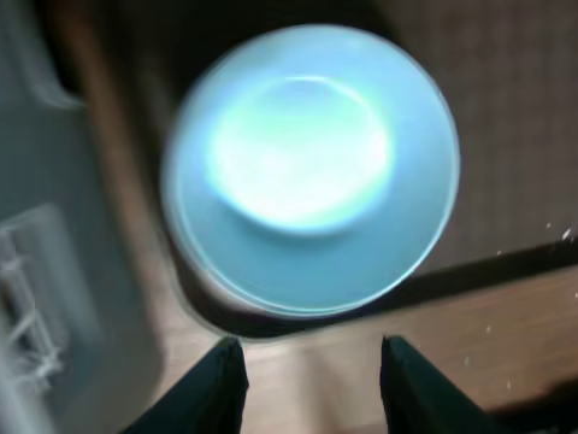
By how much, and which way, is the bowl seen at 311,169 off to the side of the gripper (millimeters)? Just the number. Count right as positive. 2
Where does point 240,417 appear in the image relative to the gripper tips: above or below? below
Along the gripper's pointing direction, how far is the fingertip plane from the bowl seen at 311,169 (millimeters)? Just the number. 125
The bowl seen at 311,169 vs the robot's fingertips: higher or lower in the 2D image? higher
